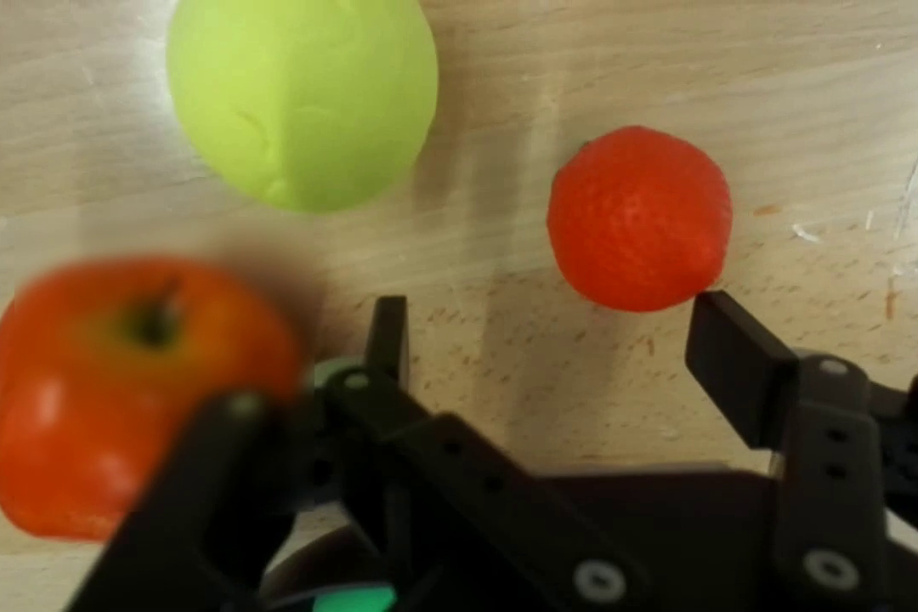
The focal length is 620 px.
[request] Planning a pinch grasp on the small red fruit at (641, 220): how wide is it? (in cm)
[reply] 4.1 centimeters
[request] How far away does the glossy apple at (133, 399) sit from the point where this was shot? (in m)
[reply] 0.139 meters
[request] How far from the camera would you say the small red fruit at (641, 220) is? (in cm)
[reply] 13.4 centimeters
